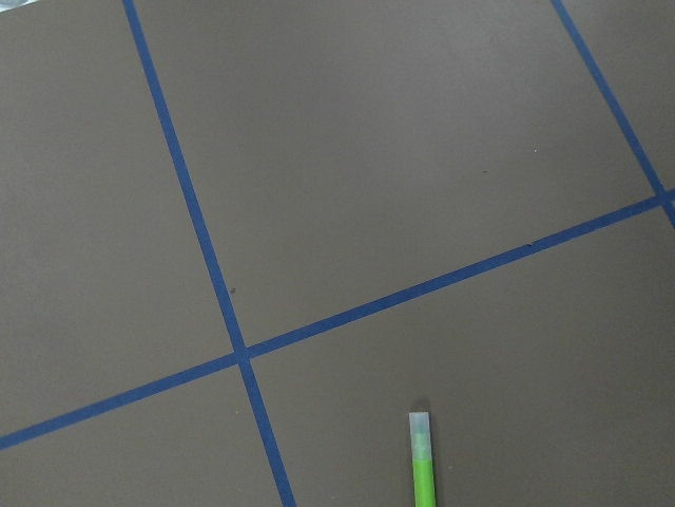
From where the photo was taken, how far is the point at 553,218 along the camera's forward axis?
441 millimetres

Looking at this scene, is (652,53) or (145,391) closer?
(145,391)

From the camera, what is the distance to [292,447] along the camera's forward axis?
1.301 ft

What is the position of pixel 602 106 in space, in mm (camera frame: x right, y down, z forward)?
(253, -142, 466)

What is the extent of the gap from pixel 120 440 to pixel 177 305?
116 millimetres

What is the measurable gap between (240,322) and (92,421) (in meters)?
0.143

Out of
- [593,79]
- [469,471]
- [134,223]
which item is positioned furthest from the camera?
[593,79]

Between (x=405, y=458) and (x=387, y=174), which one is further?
(x=387, y=174)

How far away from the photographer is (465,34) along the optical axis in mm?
481

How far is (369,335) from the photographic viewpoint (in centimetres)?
41.6

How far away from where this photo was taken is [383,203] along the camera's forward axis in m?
0.443

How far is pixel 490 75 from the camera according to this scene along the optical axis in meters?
0.471

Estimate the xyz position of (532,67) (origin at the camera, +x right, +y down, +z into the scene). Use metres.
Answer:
(0.189, -0.182, 0.474)

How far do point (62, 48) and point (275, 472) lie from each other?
44.1 cm

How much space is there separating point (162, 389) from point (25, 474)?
12.5 centimetres

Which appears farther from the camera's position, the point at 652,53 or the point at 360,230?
the point at 652,53

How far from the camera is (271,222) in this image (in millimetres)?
437

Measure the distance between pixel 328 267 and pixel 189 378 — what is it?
0.149m

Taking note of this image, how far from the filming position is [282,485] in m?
0.390

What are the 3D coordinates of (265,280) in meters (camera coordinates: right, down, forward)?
(-0.063, 0.022, 0.426)

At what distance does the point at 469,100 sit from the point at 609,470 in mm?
342

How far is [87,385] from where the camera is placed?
1.330 ft

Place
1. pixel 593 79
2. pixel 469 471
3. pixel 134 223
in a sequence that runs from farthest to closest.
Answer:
1. pixel 593 79
2. pixel 134 223
3. pixel 469 471
